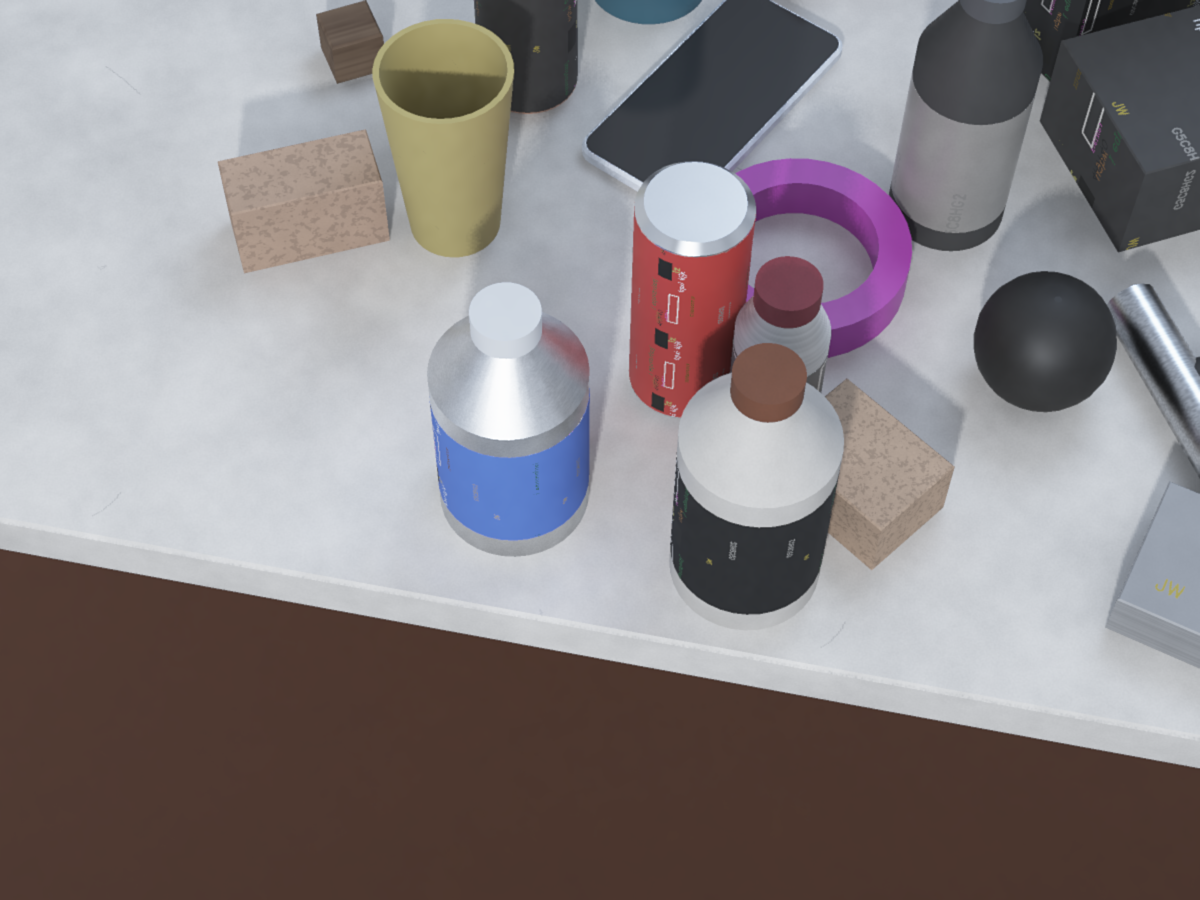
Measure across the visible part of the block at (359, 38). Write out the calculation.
Physical size ≈ 3.2 cm
Opposite edges: (322, 49), (381, 33)
Size in pixels = sqrt((381 - 322)^2 + (49 - 33)^2) = 61 px
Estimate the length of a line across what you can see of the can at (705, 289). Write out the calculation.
Physical size ≈ 5.1 cm
Opposite edges: (631, 286), (746, 292)
Size in pixels = sqrt((746 - 631)^2 + (292 - 286)^2) = 115 px
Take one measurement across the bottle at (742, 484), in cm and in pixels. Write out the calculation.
Physical size ≈ 6.7 cm
Opposite edges: (675, 479), (834, 493)
Size in pixels = sqrt((834 - 675)^2 + (493 - 479)^2) = 160 px
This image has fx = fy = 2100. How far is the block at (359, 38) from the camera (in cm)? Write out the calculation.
Distance = focal length * physical size / size in pixels = 2100 * 3.2 / 61 = 110.2 cm
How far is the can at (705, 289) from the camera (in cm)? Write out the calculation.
Distance = focal length * physical size / size in pixels = 2100 * 5.1 / 115 = 93.1 cm
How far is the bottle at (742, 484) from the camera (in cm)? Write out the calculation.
Distance = focal length * physical size / size in pixels = 2100 * 6.7 / 160 = 87.9 cm
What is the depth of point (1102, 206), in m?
1.07
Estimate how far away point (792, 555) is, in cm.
89.8
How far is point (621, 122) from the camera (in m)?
1.10
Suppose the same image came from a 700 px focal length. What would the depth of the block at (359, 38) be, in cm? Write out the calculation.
Distance = focal length * physical size / size in pixels = 700 * 3.2 / 61 = 36.7 cm
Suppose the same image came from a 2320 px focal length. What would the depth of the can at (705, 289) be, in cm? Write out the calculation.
Distance = focal length * physical size / size in pixels = 2320 * 5.1 / 115 = 102.9 cm
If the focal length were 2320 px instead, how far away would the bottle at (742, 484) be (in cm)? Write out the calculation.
Distance = focal length * physical size / size in pixels = 2320 * 6.7 / 160 = 97.2 cm
